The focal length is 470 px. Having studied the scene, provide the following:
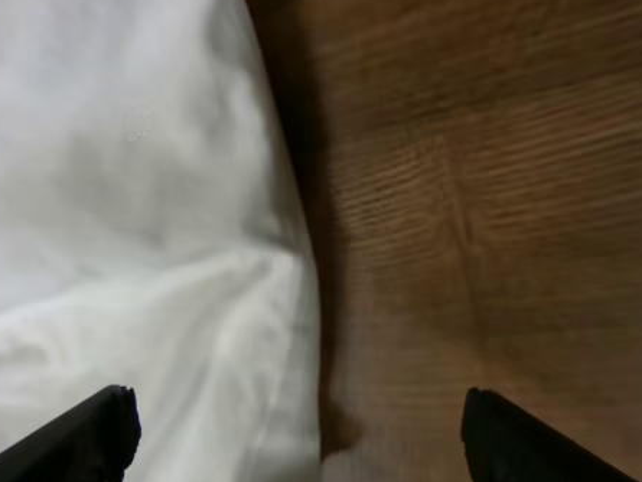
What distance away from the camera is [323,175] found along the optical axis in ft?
0.44

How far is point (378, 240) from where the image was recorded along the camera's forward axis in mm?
134

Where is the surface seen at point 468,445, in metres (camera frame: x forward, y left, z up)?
(0.097, -0.030, -0.042)

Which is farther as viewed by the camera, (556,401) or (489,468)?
(556,401)

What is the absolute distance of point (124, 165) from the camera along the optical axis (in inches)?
6.17

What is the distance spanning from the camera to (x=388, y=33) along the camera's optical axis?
120 millimetres

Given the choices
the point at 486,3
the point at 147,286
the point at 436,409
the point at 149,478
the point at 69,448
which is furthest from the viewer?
the point at 149,478

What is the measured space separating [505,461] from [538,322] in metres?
0.05

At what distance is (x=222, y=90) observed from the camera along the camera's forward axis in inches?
5.46

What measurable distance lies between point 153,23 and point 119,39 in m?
0.01

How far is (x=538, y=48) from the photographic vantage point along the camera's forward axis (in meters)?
0.11

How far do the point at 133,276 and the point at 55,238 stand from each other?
0.125 feet

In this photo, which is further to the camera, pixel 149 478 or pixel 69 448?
pixel 149 478

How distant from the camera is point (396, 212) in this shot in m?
0.13

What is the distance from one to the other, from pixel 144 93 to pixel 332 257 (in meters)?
0.08

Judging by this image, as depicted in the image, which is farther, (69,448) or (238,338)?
(238,338)

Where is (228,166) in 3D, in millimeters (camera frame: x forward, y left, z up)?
(144, 29, 23)

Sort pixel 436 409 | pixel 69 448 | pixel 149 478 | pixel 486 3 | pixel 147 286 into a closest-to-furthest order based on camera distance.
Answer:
1. pixel 69 448
2. pixel 486 3
3. pixel 436 409
4. pixel 147 286
5. pixel 149 478

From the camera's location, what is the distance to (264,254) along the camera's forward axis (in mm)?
147

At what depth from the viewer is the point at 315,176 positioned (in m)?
0.14

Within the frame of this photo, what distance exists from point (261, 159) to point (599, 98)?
87 millimetres

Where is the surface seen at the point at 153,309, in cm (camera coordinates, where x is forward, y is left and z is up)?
(16.7, 6.1, -2.5)

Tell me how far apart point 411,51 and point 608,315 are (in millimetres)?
82
